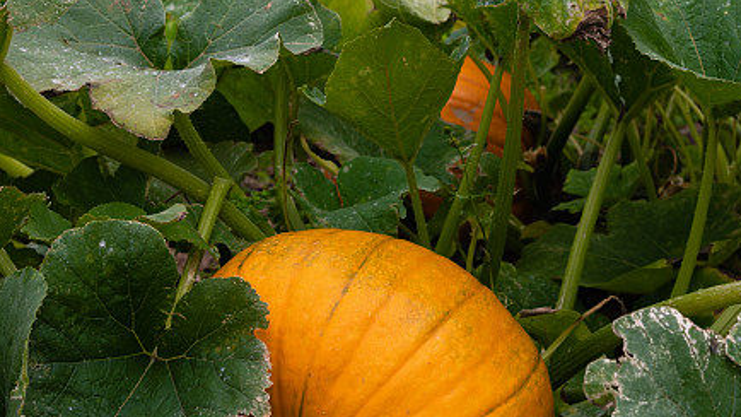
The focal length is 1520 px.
[INFO] the green vine stem at x=726, y=299 ↔ the large green leaf at x=157, y=58 distance: 0.61 metres.
